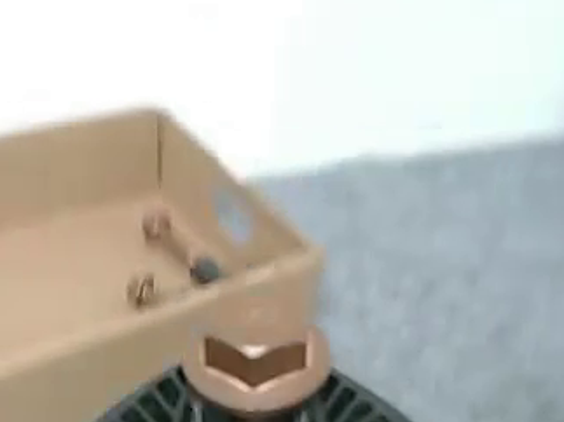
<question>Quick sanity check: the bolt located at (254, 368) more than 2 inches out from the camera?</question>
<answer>yes</answer>
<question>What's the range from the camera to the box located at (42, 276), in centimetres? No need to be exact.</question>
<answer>48 centimetres</answer>
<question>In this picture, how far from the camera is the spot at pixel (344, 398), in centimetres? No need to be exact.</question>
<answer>11 centimetres</answer>
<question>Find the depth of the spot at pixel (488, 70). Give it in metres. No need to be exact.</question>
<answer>0.64 metres</answer>
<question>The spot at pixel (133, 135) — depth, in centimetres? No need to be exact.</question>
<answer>53 centimetres</answer>
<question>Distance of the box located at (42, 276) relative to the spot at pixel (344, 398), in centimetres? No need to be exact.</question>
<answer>40 centimetres</answer>
